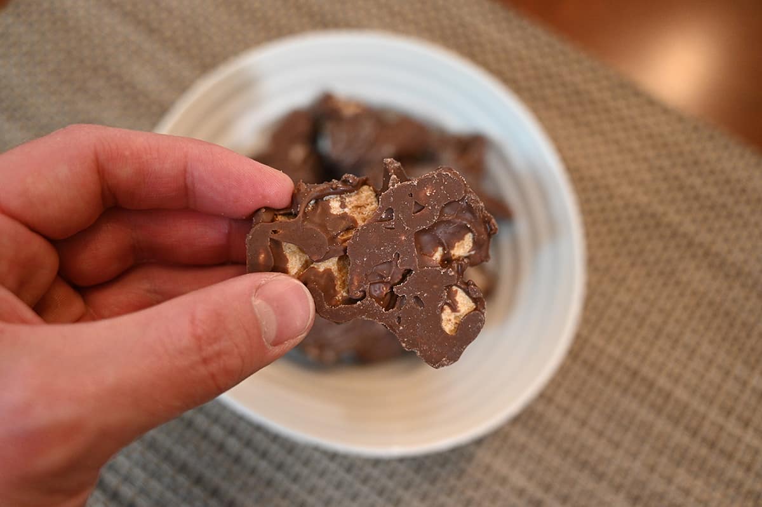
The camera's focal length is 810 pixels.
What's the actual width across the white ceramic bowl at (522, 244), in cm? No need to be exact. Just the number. 16
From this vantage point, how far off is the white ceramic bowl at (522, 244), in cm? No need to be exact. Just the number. 32
